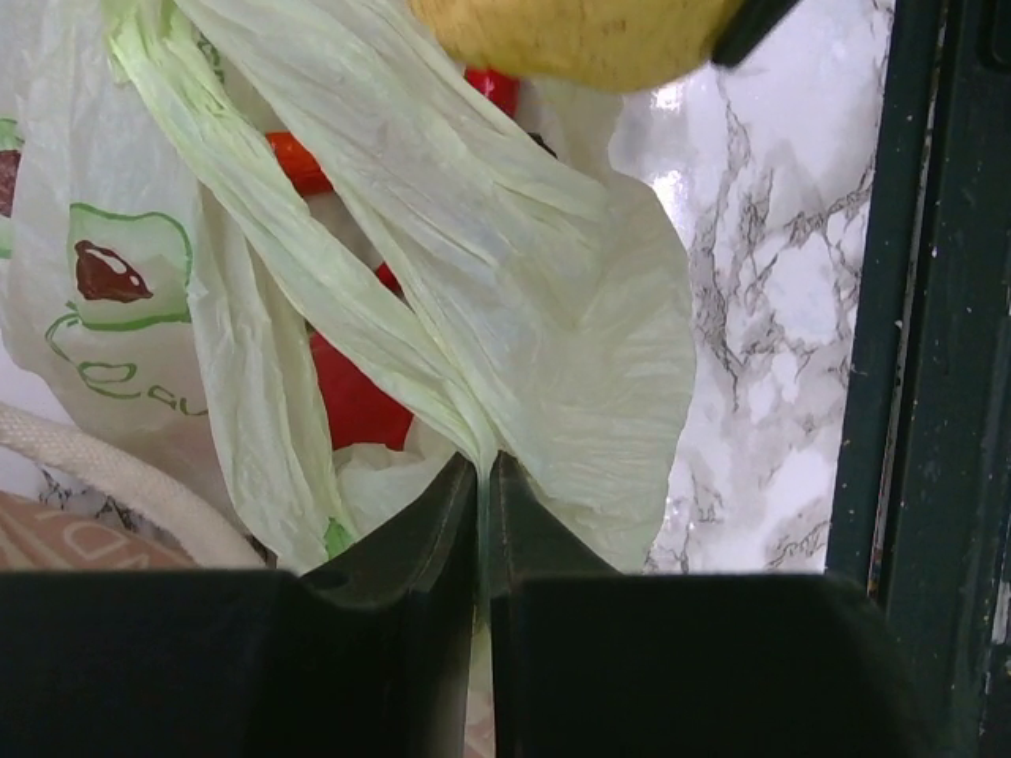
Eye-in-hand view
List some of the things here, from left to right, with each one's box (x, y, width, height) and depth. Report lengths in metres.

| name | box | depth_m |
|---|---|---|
| pink fabric bag | [0, 493, 196, 77] | 0.210 |
| yellow object | [409, 0, 335, 92] | 0.119 |

